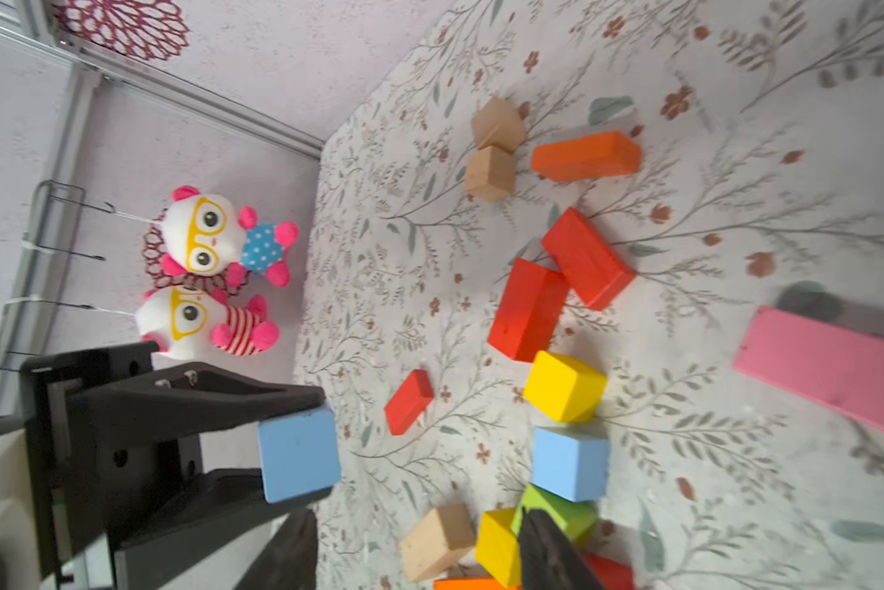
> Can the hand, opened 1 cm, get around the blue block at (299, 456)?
nope
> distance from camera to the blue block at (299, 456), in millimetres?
Close to 157 mm.
